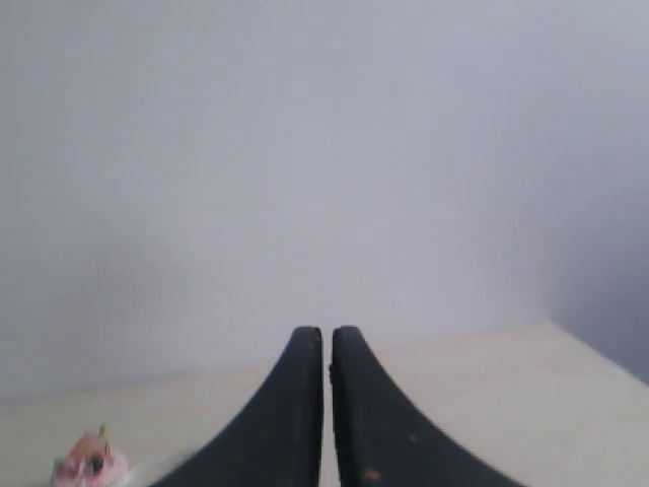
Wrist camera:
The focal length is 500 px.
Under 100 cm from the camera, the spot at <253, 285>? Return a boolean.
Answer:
true
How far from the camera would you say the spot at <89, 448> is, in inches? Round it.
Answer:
approximately 19 in
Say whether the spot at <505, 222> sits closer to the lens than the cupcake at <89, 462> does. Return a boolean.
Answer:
false
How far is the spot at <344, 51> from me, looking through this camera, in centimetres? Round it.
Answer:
approximately 64 cm
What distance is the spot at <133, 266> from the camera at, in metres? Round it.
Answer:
approximately 0.69 m
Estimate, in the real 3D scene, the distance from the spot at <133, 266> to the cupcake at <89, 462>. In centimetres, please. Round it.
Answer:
approximately 27 cm
